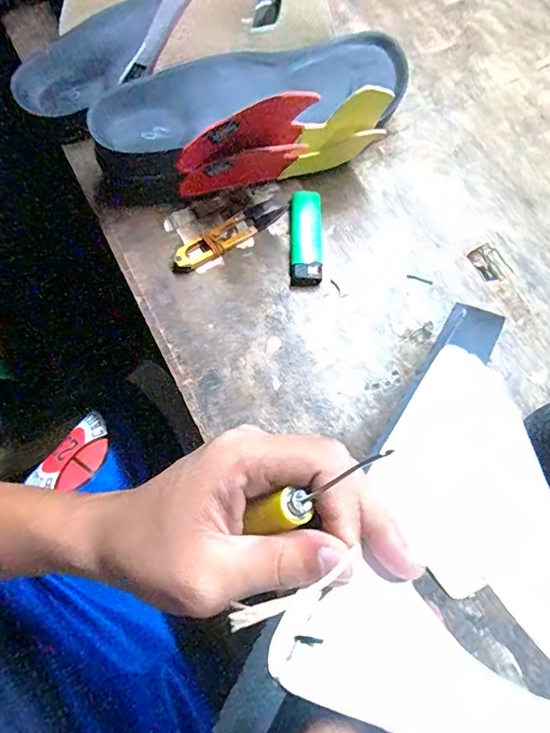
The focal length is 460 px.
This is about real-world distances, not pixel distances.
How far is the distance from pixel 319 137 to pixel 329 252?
0.273 ft

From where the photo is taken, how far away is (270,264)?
359 mm

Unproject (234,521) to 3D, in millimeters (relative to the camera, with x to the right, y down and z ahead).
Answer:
(-17, 65, 192)

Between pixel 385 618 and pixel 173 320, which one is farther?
pixel 173 320

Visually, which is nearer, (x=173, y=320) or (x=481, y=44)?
(x=173, y=320)

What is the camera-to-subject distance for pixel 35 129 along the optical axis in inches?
24.49

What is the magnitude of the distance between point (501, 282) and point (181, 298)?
24.7 cm

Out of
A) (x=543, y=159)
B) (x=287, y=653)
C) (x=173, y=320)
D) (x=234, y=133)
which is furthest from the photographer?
(x=543, y=159)

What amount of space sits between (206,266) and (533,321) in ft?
0.828

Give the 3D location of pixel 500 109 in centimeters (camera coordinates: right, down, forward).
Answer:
(20.1, -22.9, 40.7)

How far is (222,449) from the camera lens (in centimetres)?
19.1

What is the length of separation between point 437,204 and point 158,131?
230 millimetres

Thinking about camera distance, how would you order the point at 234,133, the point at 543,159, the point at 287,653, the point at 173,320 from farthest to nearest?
the point at 543,159 > the point at 173,320 > the point at 234,133 > the point at 287,653

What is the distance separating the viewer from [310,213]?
367 millimetres

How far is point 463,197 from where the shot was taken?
37.8cm

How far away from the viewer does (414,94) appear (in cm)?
41.2

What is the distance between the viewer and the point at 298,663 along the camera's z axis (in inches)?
6.74

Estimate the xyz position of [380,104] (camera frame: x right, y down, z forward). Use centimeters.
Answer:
(7.5, -18.6, 32.5)

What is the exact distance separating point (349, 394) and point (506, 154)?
10.23 inches

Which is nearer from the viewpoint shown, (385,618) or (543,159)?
(385,618)

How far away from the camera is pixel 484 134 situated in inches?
15.74

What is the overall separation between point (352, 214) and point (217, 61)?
0.154m

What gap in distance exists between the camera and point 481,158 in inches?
15.39
